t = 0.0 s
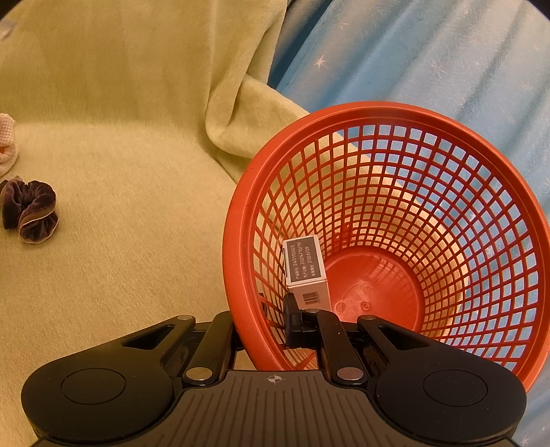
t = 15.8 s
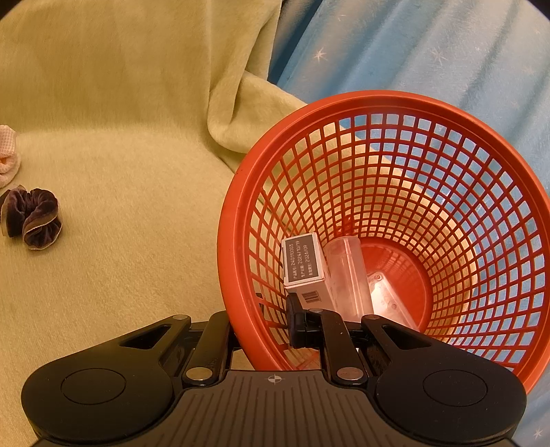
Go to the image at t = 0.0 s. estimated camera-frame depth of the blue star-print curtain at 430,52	37.0cm
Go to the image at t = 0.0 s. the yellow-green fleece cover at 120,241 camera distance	23.8cm
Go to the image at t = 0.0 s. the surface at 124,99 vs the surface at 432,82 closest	the surface at 124,99
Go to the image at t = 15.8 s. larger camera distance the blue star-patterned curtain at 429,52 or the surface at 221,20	the blue star-patterned curtain at 429,52
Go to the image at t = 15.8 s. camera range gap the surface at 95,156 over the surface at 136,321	8.6cm
